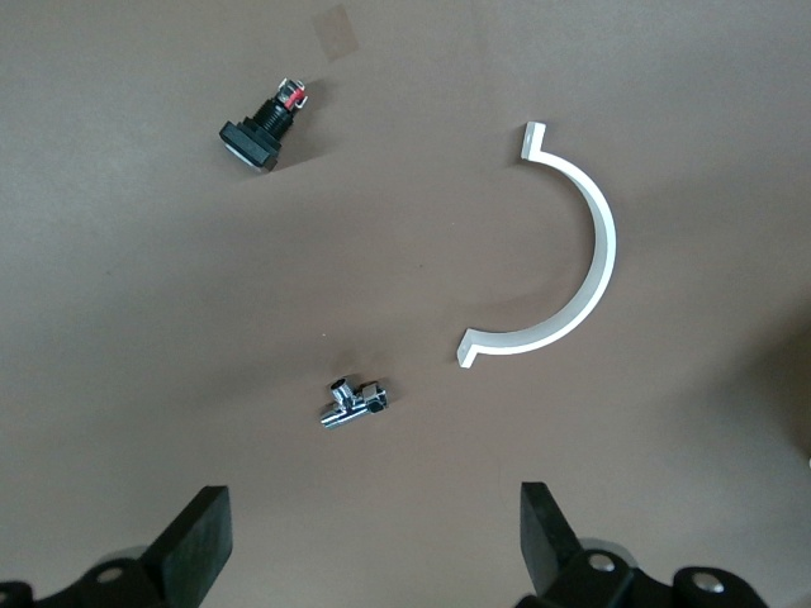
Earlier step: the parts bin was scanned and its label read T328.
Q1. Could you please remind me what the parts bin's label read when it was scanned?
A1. It read T328.

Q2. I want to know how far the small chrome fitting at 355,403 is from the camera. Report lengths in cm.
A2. 41.8 cm

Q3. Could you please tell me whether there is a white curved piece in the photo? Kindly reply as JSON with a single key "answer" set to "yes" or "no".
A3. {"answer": "yes"}

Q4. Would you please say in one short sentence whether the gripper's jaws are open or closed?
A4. The gripper's jaws are open.

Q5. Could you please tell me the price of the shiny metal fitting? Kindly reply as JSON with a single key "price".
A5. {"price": "cannot tell from the photo"}

